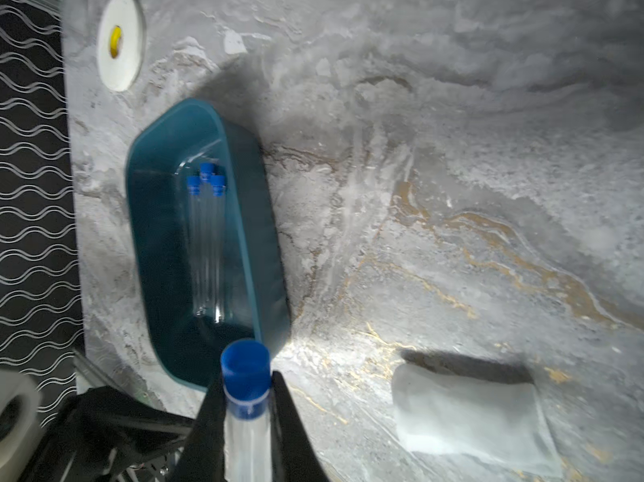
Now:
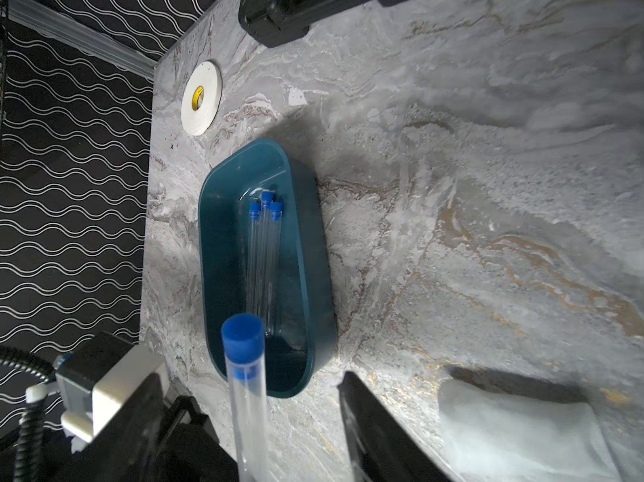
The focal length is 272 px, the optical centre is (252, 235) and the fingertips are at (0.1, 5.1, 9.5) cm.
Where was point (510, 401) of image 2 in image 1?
[459, 383]
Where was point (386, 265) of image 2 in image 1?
[339, 245]
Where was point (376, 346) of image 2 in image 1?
[330, 330]
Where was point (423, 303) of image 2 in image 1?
[376, 286]
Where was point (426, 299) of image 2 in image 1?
[380, 282]
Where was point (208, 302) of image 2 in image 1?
[146, 291]
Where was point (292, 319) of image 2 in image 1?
[243, 304]
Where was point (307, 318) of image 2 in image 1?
[254, 309]
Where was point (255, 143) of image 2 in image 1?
[184, 104]
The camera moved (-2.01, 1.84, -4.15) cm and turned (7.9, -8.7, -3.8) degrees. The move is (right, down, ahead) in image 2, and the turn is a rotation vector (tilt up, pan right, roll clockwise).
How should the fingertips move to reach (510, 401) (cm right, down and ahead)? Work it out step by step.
Match in image 1: (459, 383)
Lens distortion: small
Without the rotation = (459, 383) rotated by (-7.9, 8.7, 3.8) degrees = (547, 484)
Disparity in y = 484 − 401 = 83 px
Pixels from centre = 484 − 235 = 249 px
Depth = (focal length × move down − pixels from centre × move ahead) / disparity = (272 × 1.84 − 249 × (-4.15)) / 83 = (500.48 − (-1033.35)) / 83 = 1533.83 / 83 = 18.5 cm
Right of the camera ≈ 17.7 cm
Down from the camera ≈ 10.7 cm
From the fingertips = (right, down, depth) − fingertips = (17.7, 10.7, 18.5) − (0.1, 5.1, 9.5) = (17.6, 5.6, 9.0) cm
Between the fingers? no
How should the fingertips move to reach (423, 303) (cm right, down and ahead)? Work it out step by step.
Match in image 1: (376, 286)
Lens distortion: small
Without the rotation = (376, 286) rotated by (-7.9, 8.7, 3.8) degrees = (431, 343)
Disparity in y = 343 − 303 = 40 px
Pixels from centre = 343 − 235 = 108 px
Depth = (focal length × move down − pixels from centre × move ahead) / disparity = (272 × 1.84 − 108 × (-4.15)) / 40 = (500.48 − (-448.2)) / 40 = 948.68 / 40 = 23.7 cm
Right of the camera ≈ 14.9 cm
Down from the camera ≈ 5.6 cm
From the fingertips = (right, down, depth) − fingertips = (14.9, 5.6, 23.7) − (0.1, 5.1, 9.5) = (14.8, 0.5, 14.2) cm
Between the fingers? no
